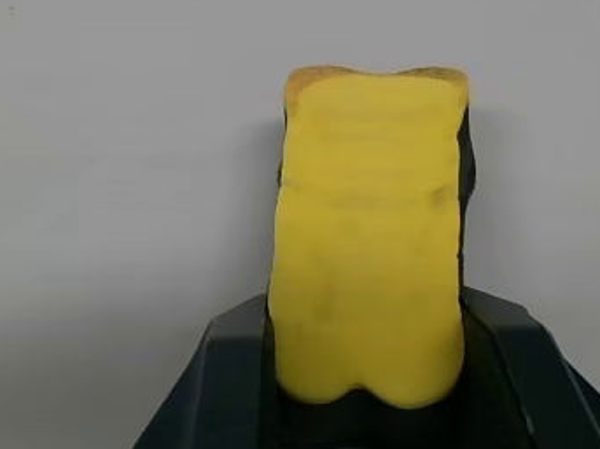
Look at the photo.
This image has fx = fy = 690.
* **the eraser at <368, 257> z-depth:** 90 millimeters
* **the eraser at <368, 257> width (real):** 25 millimeters
